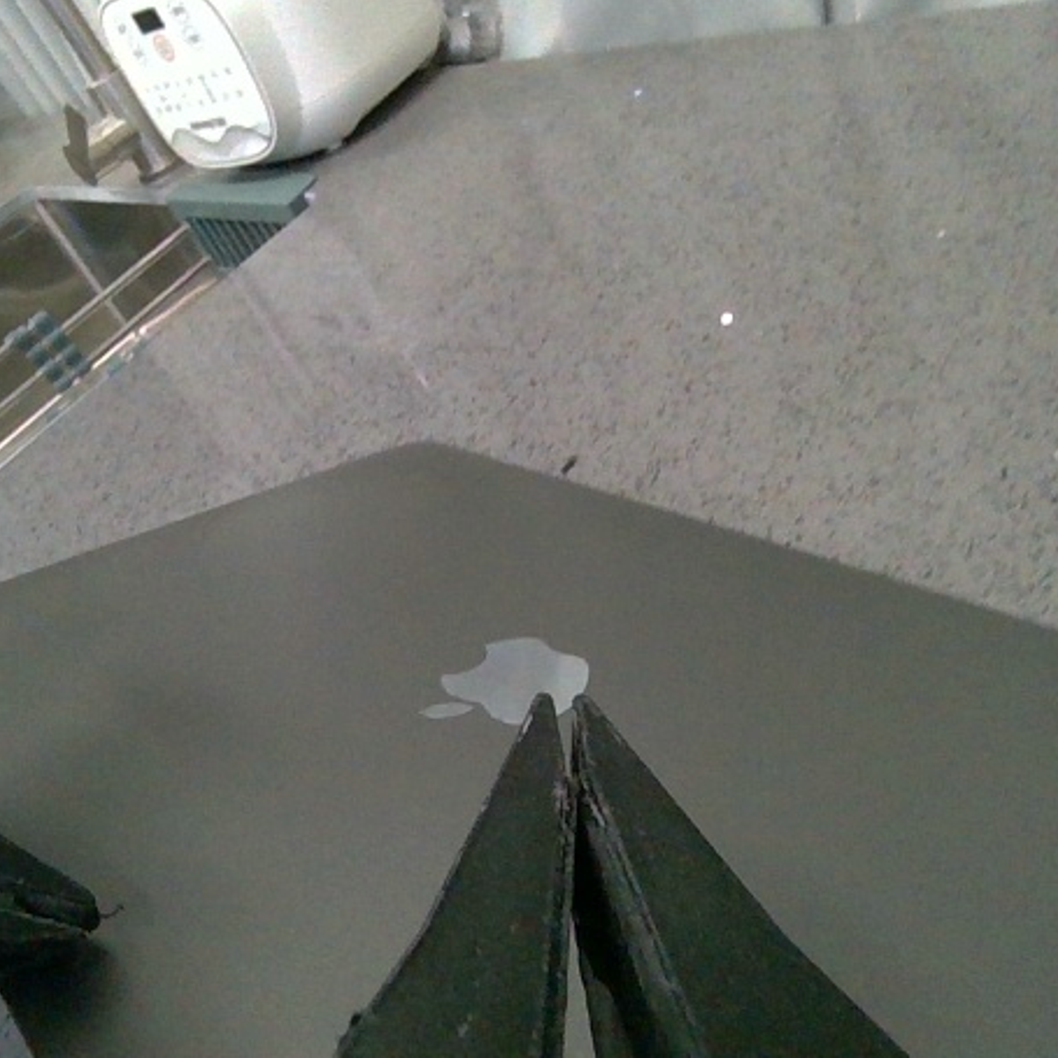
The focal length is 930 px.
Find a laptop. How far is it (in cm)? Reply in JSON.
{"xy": [801, 721], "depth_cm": 22.1}
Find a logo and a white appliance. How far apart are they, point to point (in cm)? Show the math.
Logo: pixel (522, 668), depth ≈ 26.4 cm
White appliance: pixel (259, 47), depth ≈ 61.8 cm
Difference in the image plane ≈ 38.8 cm
Depth difference = 61.8 − 26.4 = 35.4 cm
Straight-line distance = √(difference in the image plane² + depth difference²) = √(38.8² + 35.4²) = 52.5 cm
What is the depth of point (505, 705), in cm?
25.5
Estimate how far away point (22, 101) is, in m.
1.35
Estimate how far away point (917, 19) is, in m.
0.48
